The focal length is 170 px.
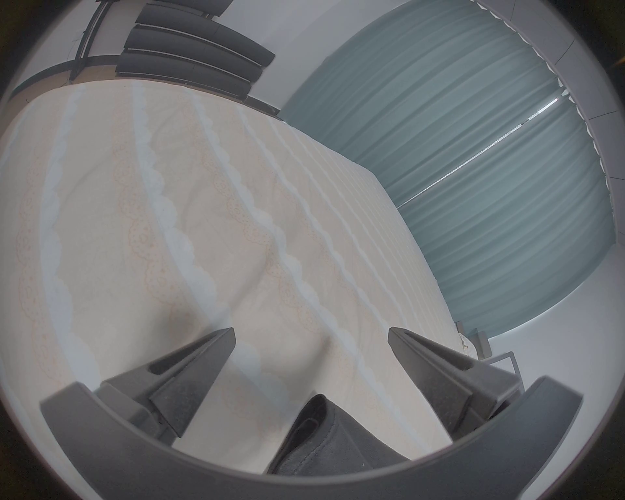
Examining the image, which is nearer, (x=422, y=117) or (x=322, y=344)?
(x=322, y=344)

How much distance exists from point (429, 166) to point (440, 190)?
20.3cm

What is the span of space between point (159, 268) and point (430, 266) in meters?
1.638

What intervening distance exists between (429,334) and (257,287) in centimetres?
47.9

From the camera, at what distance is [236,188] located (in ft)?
0.486

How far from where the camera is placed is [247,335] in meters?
0.094

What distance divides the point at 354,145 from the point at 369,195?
1039 millimetres

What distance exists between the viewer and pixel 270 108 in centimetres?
155.3

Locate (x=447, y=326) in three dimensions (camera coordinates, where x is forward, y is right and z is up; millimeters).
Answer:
(658, 674, -381)

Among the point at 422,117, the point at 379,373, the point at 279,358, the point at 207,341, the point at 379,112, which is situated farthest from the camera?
the point at 379,112

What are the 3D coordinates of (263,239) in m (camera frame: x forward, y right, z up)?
(0.142, -0.042, 0.010)

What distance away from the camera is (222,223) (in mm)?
121

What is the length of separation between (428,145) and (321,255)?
4.798 feet

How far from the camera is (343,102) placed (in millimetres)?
1213

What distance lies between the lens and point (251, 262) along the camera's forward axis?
0.403 feet

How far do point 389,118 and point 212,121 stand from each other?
1505mm

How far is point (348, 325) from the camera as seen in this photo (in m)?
0.165

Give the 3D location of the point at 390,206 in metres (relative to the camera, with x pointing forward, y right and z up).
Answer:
(0.829, 0.409, 0.231)

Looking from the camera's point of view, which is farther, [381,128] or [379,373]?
[381,128]

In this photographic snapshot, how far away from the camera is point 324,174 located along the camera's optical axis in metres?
0.337

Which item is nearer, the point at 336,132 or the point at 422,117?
the point at 422,117

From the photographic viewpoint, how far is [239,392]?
0.072m

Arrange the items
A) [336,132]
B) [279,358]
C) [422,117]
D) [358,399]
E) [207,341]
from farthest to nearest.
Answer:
[336,132]
[422,117]
[358,399]
[279,358]
[207,341]
